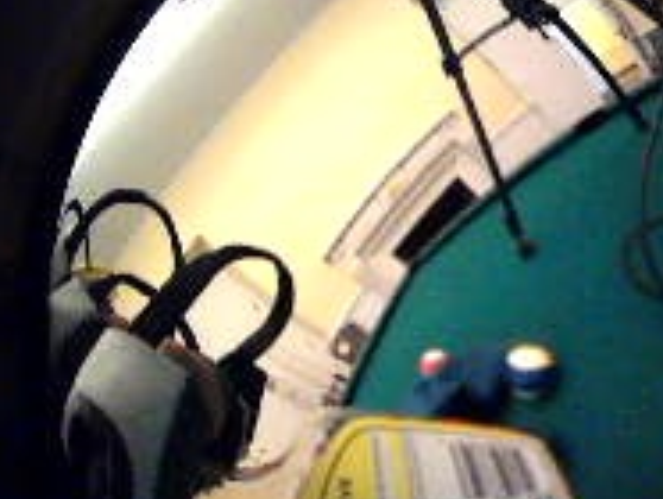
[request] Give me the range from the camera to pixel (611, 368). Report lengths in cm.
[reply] 15.8
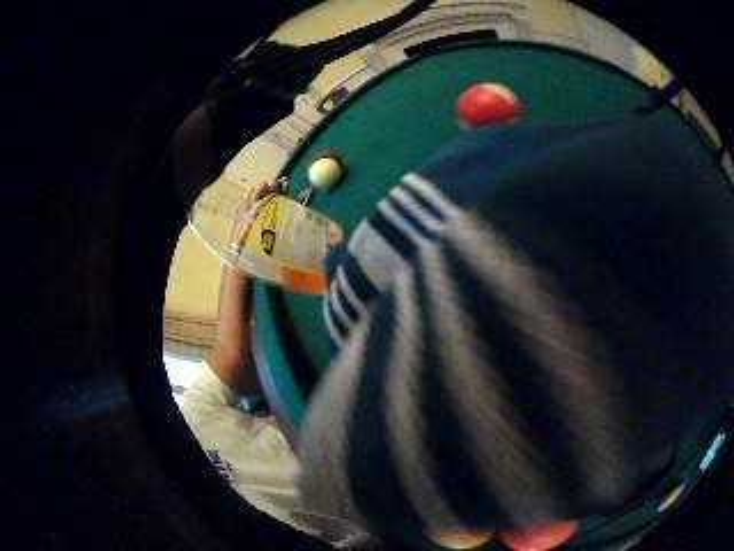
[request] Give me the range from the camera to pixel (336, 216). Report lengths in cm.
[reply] 20.9
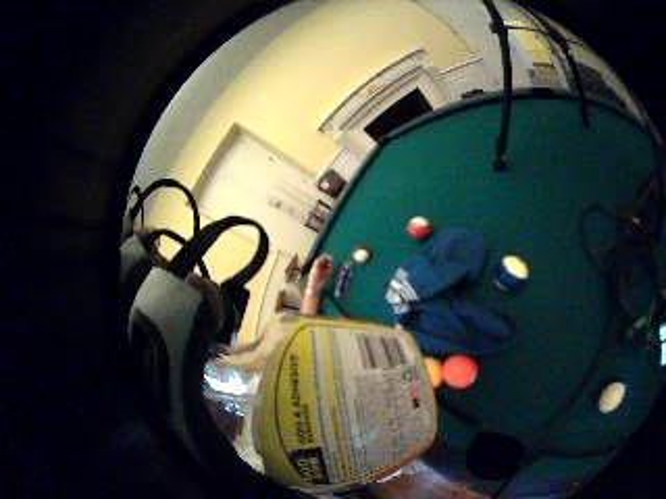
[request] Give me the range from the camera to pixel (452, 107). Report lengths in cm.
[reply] 70.9
